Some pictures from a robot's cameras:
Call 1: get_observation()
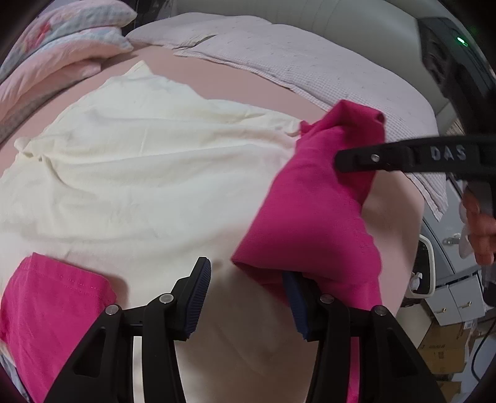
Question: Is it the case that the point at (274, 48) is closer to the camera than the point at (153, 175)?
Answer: no

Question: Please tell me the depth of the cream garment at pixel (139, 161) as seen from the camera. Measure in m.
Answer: 0.165

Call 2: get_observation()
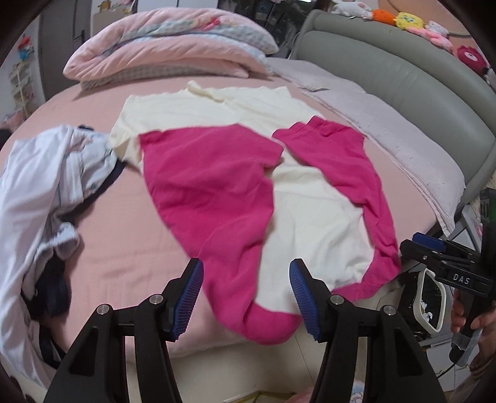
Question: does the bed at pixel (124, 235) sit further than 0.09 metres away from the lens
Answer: yes

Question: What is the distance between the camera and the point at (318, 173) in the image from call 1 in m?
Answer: 0.113

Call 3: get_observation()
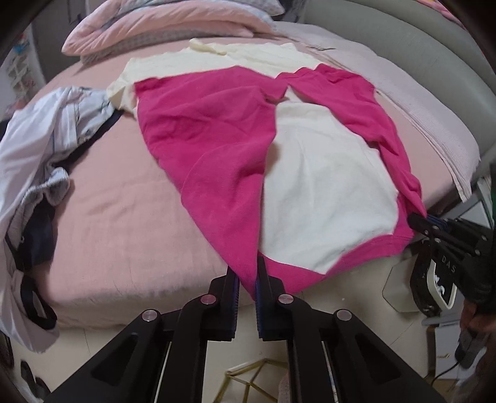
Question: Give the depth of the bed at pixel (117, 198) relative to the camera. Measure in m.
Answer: 0.150

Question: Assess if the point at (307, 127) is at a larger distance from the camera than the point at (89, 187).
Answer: yes

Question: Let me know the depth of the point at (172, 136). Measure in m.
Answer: 0.159

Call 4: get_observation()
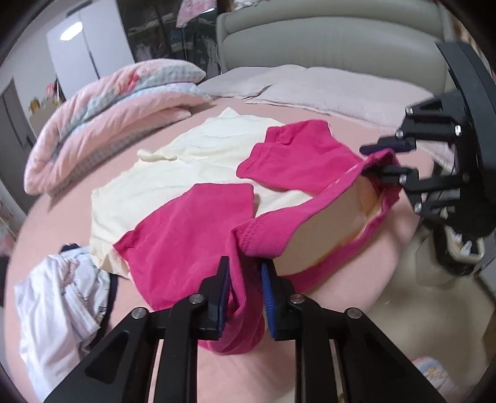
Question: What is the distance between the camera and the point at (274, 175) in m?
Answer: 0.293

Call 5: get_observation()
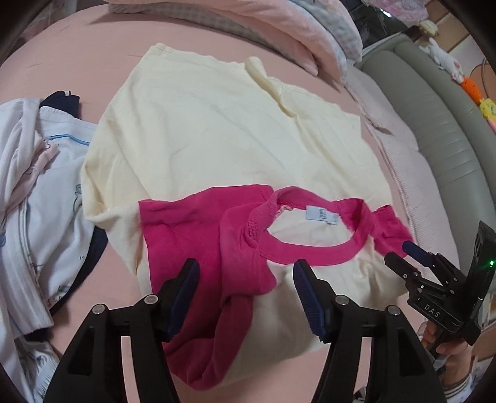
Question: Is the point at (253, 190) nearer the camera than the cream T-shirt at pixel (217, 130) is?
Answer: yes

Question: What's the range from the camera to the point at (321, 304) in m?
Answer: 0.072

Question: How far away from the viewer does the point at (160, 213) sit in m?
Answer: 0.128

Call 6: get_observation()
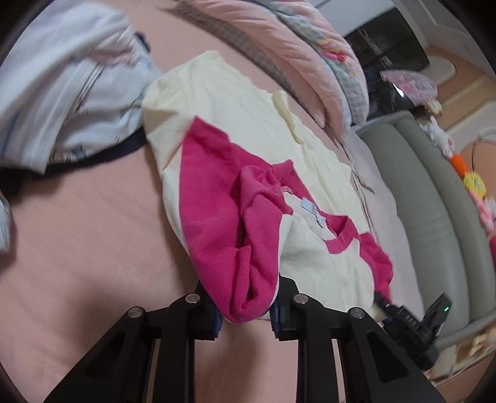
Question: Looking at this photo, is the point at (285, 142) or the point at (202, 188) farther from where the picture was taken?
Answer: point at (285, 142)

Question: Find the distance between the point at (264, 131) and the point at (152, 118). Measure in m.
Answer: 0.190

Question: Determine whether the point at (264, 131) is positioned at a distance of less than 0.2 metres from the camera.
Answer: no

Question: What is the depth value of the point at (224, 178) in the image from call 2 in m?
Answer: 0.184

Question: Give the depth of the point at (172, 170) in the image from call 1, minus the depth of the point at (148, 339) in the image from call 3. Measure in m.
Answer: 0.114

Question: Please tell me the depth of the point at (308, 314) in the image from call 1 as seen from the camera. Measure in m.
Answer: 0.069

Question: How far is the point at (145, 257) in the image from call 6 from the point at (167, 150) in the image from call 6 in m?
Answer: 0.083

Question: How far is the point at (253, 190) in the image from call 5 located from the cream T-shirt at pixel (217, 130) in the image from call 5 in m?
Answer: 0.090

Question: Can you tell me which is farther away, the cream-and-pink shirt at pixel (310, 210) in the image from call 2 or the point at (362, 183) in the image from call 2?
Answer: point at (362, 183) in the image from call 2

